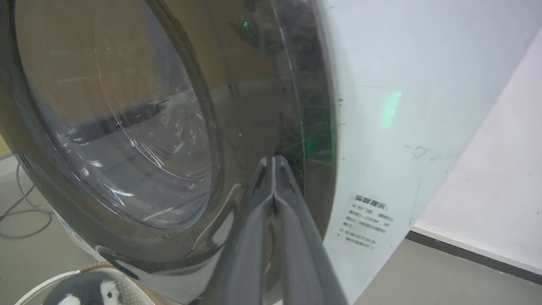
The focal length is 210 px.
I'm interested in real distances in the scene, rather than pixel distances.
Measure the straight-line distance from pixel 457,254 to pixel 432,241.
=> 10.7 cm
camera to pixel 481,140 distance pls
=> 52.9 cm
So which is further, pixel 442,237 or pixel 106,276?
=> pixel 442,237
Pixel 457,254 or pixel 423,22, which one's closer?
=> pixel 423,22
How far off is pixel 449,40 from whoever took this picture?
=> 9.0 cm
